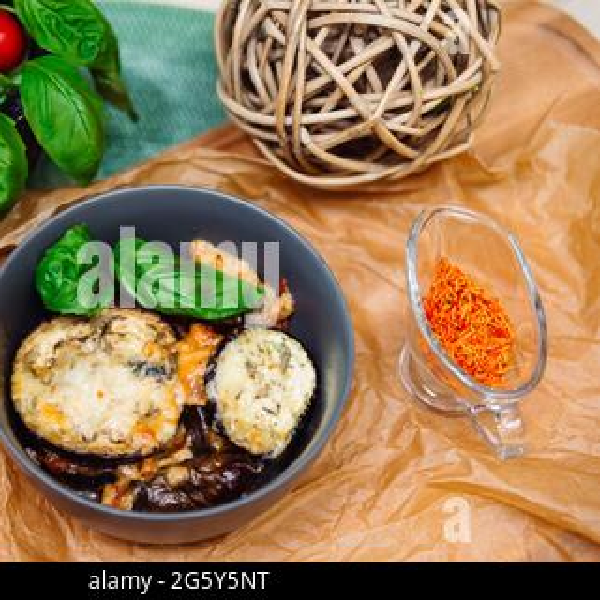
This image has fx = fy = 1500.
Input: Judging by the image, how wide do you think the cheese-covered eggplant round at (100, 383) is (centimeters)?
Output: about 6.5 centimeters
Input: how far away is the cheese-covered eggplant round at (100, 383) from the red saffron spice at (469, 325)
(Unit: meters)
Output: about 0.161 meters
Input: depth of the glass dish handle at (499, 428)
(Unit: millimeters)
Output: about 621 millimeters
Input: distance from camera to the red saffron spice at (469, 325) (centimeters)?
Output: about 62.9 centimeters
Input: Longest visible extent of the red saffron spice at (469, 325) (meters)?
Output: about 0.057 meters
